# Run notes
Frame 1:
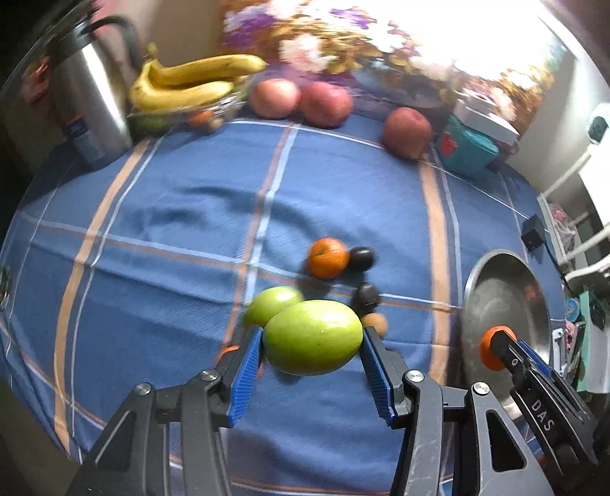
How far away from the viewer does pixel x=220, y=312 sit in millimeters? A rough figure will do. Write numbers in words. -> Two hundred two millimetres.
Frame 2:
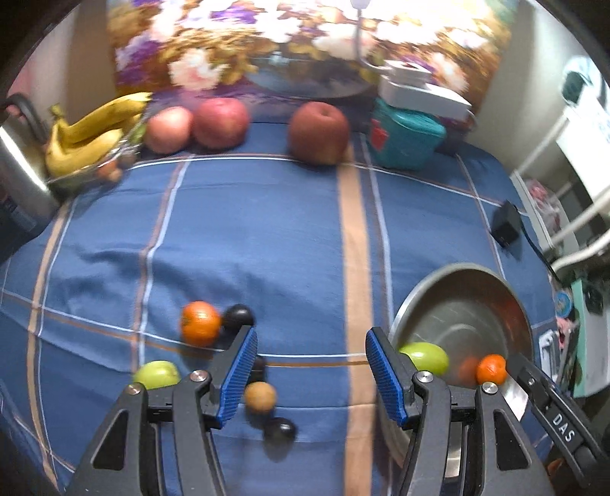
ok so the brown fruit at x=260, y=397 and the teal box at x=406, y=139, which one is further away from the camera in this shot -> The teal box.
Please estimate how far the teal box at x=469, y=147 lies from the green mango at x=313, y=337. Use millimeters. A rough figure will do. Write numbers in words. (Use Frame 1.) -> Three hundred seventy-two millimetres.
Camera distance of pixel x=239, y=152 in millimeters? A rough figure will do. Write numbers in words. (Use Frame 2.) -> Two hundred seventy millimetres.
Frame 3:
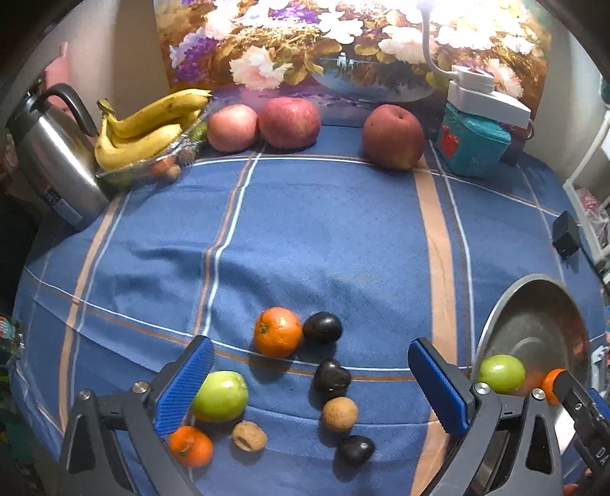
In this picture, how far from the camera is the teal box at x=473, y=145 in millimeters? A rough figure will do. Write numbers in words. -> Two hundred three millimetres.
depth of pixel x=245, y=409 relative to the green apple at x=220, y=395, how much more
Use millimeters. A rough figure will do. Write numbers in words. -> Twenty-three millimetres.
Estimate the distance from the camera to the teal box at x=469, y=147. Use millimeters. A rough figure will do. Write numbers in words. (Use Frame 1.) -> Two hundred sixty-seven millimetres.
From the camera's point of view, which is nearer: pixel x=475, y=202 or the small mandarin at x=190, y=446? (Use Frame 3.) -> The small mandarin at x=190, y=446.
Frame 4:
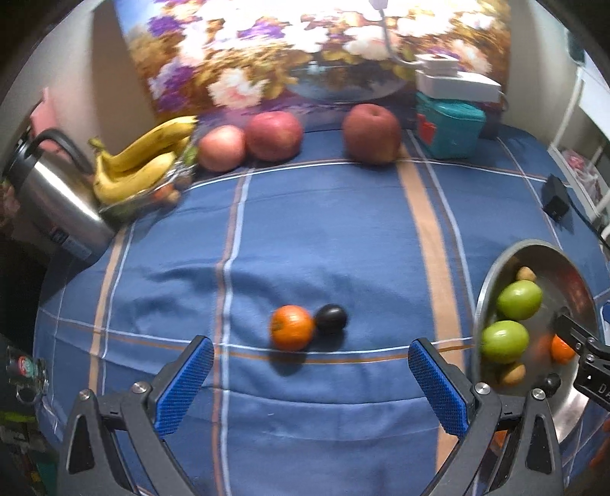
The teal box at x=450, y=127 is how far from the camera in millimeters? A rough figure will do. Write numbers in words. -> Two hundred seventeen millimetres.
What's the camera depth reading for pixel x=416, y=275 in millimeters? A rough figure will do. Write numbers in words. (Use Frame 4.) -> Two hundred three millimetres.
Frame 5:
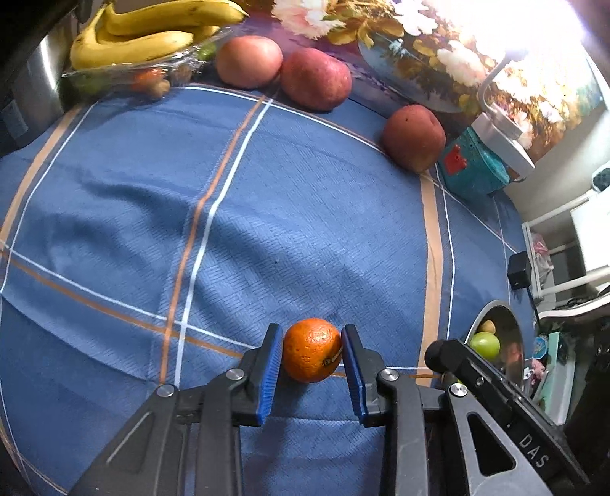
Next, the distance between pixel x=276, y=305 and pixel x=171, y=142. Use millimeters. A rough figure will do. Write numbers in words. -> One hundred sixty-three millimetres.
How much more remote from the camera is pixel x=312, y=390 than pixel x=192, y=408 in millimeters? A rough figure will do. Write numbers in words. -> Eighty-five millimetres.
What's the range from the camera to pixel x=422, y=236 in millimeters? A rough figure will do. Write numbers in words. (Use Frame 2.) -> Two hundred fifty-one millimetres.
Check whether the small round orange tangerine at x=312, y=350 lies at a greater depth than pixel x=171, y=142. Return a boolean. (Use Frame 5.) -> False
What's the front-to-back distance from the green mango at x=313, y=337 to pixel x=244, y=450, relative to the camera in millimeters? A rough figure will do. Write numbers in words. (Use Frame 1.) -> Fifty-seven millimetres.
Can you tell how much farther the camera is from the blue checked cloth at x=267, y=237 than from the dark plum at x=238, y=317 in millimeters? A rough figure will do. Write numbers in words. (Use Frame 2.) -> Forty-nine millimetres.
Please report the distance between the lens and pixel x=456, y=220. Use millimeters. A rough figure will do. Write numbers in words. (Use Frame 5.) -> Two hundred sixty millimetres.
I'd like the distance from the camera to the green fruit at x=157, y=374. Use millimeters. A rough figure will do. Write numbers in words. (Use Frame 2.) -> One hundred forty-one millimetres.
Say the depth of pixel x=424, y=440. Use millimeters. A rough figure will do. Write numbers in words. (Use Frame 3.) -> One hundred thirty-seven millimetres.
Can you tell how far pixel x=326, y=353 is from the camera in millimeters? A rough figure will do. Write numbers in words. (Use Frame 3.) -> One hundred seventy-six millimetres.
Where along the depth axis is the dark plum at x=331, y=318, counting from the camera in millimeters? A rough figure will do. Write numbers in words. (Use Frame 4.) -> One hundred eighty-two millimetres.
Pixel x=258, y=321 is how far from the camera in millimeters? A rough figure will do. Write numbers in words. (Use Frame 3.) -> One hundred sixty-seven millimetres.
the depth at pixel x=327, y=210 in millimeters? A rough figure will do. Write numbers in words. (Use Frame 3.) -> Two hundred twenty-eight millimetres.
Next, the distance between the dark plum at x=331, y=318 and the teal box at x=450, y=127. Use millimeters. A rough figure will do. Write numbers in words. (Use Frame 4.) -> Two hundred seventy-four millimetres.
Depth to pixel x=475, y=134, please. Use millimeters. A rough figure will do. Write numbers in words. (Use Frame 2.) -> Three hundred fifty-six millimetres.
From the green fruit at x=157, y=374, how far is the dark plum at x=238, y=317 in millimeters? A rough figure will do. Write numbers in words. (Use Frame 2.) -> Eighty-five millimetres.
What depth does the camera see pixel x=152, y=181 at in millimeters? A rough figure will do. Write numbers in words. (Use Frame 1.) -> Two hundred forty-two millimetres.
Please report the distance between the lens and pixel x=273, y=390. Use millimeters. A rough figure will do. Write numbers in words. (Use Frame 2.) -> One hundred sixty-seven millimetres.
